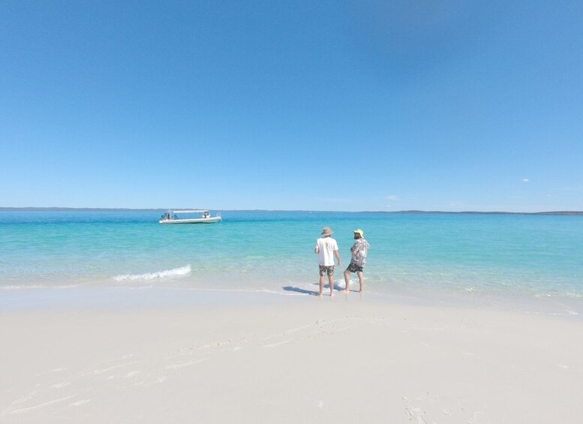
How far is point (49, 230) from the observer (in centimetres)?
3170

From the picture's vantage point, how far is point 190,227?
46656 millimetres

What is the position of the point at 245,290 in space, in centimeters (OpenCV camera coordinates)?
(-156, 266, 818)

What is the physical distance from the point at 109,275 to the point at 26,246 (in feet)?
45.5

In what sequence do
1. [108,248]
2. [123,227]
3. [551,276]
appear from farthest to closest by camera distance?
1. [123,227]
2. [108,248]
3. [551,276]

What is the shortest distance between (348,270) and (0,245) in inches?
1000

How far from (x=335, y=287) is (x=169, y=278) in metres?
6.51

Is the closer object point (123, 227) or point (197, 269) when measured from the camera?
point (197, 269)

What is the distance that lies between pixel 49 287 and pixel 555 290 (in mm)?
17104

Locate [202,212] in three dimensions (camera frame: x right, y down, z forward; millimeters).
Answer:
(-18873, 0, 50812)

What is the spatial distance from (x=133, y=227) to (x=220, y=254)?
35.1 m

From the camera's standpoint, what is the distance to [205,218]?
174ft

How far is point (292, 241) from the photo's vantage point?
2266 centimetres

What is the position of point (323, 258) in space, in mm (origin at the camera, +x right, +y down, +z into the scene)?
(932, 1376, 7109)

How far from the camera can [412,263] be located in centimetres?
1238

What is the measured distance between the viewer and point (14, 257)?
43.5ft

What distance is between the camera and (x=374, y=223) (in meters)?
63.2

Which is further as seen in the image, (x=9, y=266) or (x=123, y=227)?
(x=123, y=227)

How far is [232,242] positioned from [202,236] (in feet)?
25.9

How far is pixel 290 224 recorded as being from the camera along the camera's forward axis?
54.6 meters

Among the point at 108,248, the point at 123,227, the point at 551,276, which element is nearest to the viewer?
the point at 551,276

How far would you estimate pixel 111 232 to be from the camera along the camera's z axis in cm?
3114

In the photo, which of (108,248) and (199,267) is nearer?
(199,267)
